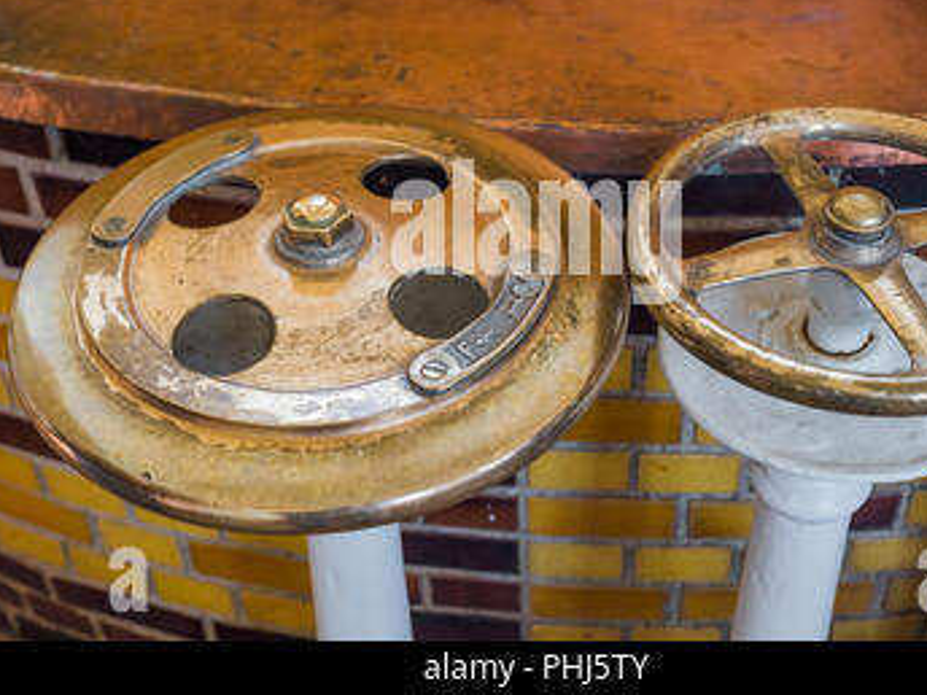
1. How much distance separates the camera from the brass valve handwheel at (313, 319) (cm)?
106.7 cm.
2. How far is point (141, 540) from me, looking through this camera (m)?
1.757 m.
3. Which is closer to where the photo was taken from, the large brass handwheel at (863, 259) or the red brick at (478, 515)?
The large brass handwheel.
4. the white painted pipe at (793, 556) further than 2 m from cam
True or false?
False.
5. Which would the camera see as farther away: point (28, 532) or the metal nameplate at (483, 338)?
Point (28, 532).
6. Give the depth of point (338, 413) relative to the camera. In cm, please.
101.5 cm.
